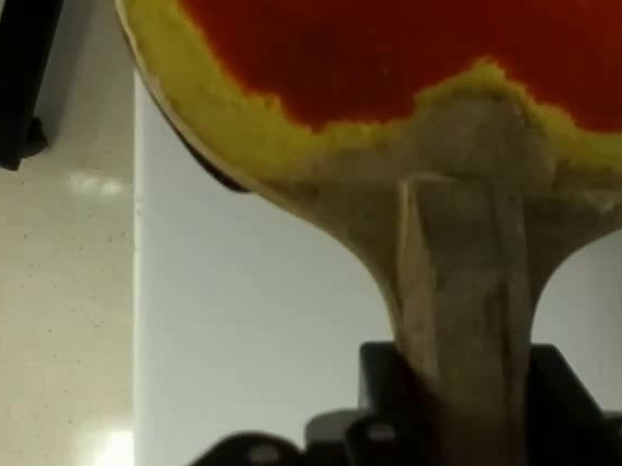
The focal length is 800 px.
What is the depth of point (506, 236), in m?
0.147
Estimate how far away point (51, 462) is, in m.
1.205
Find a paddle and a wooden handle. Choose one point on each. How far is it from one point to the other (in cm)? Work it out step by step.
Paddle: at (459, 78), depth ≈ 15.2 cm
Wooden handle: at (463, 250), depth ≈ 14.6 cm
Offset across the image ≈ 3.3 cm
Depth offset = 15.2 − 14.6 = 0.6 cm
Straight-line distance = √(offset across the image² + depth offset²) = √(3.3² + 0.6²) = 3.4 cm
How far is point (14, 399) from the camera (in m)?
1.204
